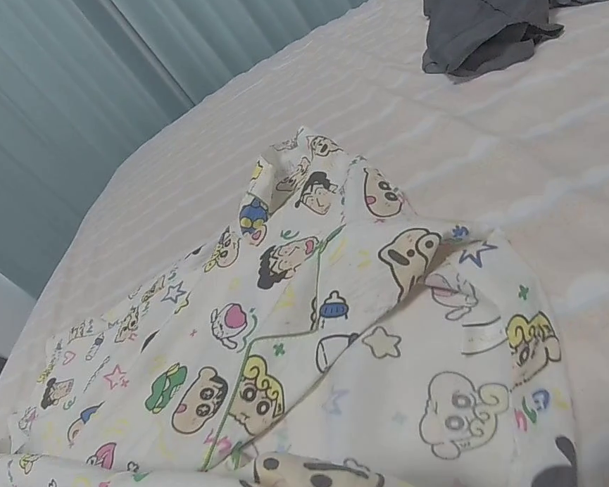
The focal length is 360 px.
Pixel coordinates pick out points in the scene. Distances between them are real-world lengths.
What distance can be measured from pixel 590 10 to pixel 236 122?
2.191 feet

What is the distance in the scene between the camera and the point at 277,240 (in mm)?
335

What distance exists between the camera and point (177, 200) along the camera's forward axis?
0.619 m

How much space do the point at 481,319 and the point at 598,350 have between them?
64mm

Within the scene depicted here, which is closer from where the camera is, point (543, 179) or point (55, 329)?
point (543, 179)

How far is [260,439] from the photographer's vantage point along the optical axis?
0.664ft

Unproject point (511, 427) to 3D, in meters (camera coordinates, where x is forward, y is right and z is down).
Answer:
(0.139, 0.095, 0.082)

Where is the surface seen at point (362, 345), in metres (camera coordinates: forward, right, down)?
(0.207, 0.034, 0.059)

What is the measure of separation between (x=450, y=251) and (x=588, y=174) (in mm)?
116

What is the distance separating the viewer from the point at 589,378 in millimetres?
133

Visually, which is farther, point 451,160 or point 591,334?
point 451,160

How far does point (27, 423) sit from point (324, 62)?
32.47 inches

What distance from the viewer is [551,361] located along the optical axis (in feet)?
0.408

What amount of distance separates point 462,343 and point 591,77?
29.1cm

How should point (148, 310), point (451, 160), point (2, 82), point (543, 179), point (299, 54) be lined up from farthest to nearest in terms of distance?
point (2, 82)
point (299, 54)
point (148, 310)
point (451, 160)
point (543, 179)

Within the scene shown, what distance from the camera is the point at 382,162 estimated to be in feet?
1.135

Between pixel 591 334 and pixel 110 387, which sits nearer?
pixel 591 334

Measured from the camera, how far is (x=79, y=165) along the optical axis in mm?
1639

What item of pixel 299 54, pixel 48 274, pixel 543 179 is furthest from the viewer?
pixel 48 274

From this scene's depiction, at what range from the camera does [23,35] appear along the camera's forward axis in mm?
1219

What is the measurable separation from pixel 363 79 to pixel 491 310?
1.518ft

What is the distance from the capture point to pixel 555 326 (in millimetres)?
137

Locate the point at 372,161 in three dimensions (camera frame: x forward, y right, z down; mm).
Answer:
(360, 67, -82)
